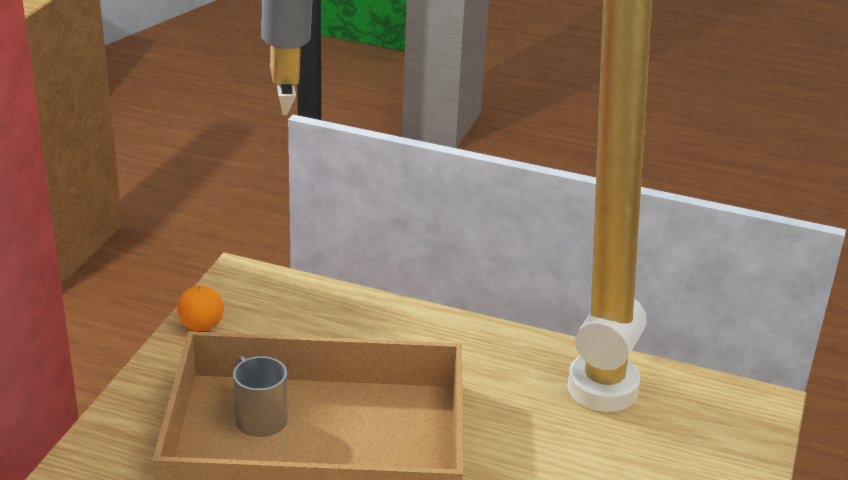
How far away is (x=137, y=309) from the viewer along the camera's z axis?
3.52m

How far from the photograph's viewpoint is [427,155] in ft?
7.41

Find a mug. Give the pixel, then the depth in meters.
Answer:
(260, 395), 1.740 meters

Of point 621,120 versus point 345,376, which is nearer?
point 621,120

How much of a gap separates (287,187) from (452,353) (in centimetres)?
229.0

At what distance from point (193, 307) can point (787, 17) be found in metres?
3.94

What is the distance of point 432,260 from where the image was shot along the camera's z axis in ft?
7.77

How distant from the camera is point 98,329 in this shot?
11.309 ft

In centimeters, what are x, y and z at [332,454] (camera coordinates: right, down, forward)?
(-12.1, 28.3, 175.7)

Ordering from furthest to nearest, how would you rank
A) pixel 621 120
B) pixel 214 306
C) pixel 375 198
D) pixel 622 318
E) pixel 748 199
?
pixel 748 199 → pixel 375 198 → pixel 214 306 → pixel 622 318 → pixel 621 120

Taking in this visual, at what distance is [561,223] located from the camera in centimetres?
223.7

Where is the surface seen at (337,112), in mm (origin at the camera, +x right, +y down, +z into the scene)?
(-291, -429, 4488)

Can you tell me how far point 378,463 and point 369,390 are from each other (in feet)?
0.49

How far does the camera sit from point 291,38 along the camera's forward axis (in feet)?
5.89

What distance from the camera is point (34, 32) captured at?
3216 millimetres

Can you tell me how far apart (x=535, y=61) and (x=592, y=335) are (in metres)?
3.18

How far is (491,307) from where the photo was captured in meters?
2.38

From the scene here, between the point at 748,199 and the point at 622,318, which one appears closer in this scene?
the point at 622,318
